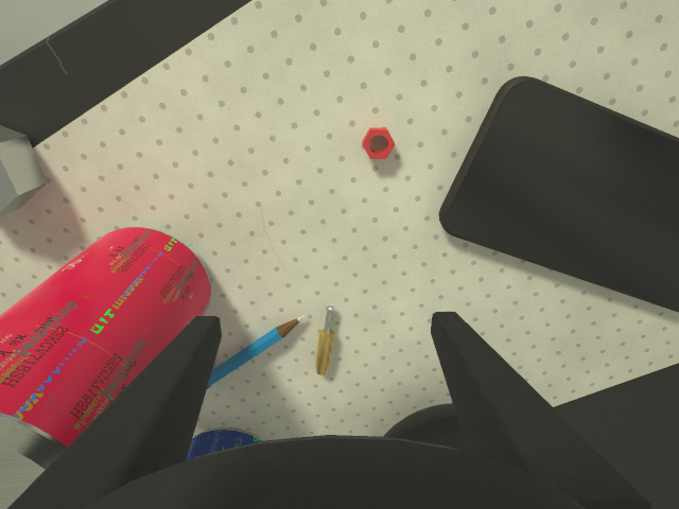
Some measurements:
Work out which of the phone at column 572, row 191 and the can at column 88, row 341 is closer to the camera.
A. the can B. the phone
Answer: A. the can
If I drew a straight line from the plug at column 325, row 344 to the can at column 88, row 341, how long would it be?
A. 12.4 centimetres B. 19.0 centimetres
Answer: A. 12.4 centimetres
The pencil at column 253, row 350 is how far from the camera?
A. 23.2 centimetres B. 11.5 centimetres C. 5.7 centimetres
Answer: A. 23.2 centimetres
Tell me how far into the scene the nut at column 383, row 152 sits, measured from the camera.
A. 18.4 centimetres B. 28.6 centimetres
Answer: A. 18.4 centimetres
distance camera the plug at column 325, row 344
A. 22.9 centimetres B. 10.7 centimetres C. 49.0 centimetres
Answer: A. 22.9 centimetres
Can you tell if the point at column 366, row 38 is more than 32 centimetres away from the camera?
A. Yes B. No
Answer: B. No
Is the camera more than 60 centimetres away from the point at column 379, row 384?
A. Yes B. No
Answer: B. No
